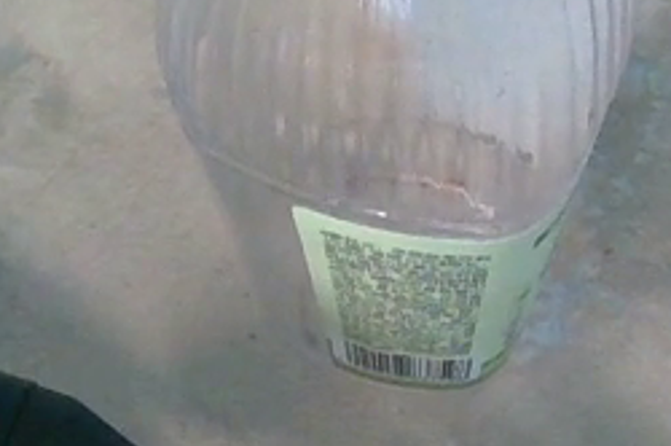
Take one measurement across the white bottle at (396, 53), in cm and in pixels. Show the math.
True size ≈ 6.0 cm
Edges: (162, 53), (626, 53)
Size in pixels = 626 - 162 = 464 px
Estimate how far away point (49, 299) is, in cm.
26.4
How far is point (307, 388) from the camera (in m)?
0.257
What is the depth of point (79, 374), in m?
0.259
